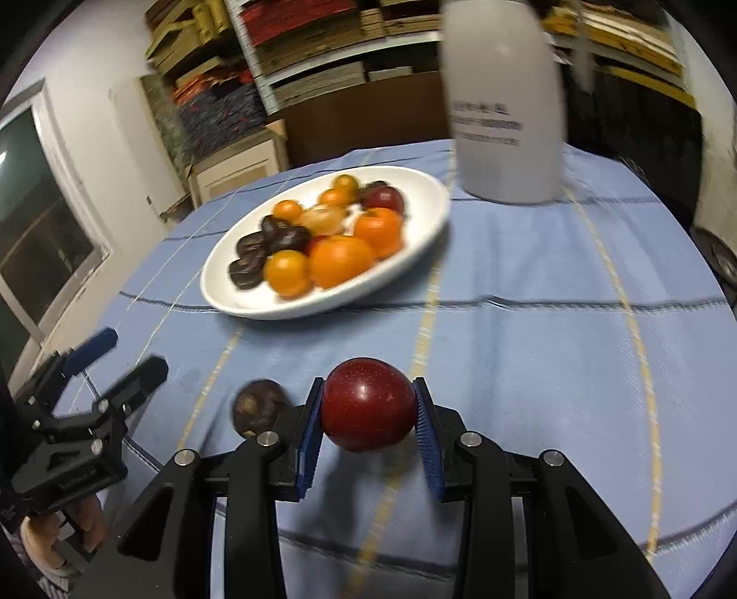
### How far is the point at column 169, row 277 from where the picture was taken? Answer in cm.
Approximately 36.8 centimeters

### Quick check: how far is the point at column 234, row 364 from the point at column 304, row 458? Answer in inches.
Approximately 6.4 inches

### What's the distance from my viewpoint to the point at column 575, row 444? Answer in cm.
Approximately 10.7 centimeters

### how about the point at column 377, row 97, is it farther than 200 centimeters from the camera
Nope

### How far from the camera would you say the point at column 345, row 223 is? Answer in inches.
Approximately 11.6 inches

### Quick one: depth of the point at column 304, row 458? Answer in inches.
Approximately 2.8 inches

